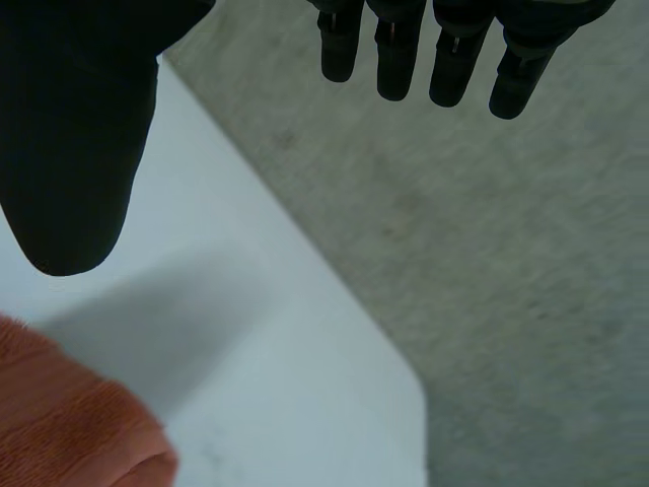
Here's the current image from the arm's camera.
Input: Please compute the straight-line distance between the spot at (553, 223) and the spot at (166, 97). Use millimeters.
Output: 546 mm.
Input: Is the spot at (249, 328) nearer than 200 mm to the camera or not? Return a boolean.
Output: False
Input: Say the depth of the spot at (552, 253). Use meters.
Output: 0.545 m.
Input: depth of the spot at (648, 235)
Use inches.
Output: 20.1 in.
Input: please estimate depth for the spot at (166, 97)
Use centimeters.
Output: 53.3 cm.
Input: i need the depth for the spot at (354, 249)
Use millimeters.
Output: 616 mm.
